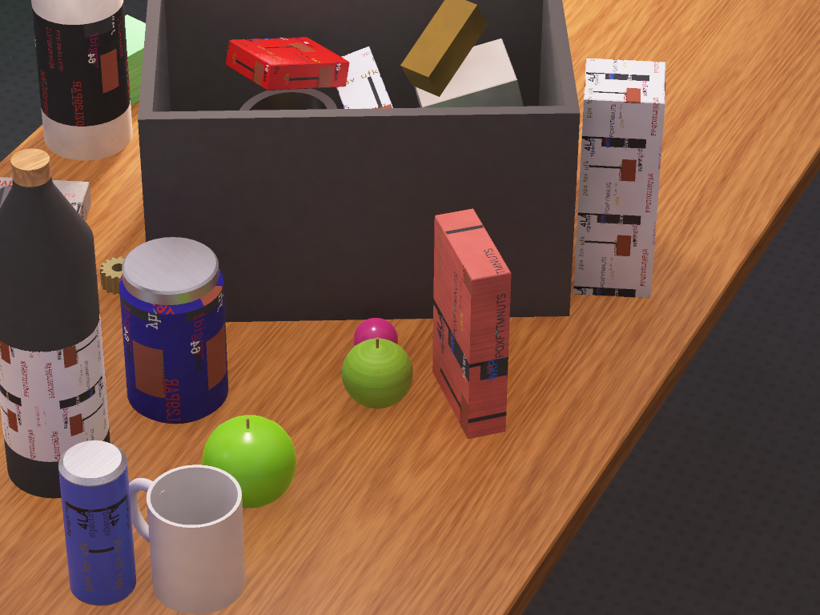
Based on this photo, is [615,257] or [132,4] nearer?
[615,257]

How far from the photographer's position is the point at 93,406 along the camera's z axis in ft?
7.203

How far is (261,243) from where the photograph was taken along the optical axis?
2373 mm

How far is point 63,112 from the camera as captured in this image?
2.602m

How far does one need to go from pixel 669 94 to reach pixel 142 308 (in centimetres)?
73.1

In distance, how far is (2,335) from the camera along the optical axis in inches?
84.36

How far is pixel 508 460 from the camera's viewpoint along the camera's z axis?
7.458ft

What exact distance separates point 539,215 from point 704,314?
0.629ft

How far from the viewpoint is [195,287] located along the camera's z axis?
2.228 m

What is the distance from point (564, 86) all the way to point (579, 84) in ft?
1.363

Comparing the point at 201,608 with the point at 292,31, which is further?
the point at 292,31

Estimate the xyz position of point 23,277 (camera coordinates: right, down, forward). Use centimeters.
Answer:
(-30.3, -2.4, 209.3)

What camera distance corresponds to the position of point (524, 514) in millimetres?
2218

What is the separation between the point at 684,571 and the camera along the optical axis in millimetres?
3156

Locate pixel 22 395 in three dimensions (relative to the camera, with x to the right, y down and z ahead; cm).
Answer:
(-31.4, 7.2, 216.9)

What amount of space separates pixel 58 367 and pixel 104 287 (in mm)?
319

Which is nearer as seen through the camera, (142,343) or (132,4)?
(142,343)
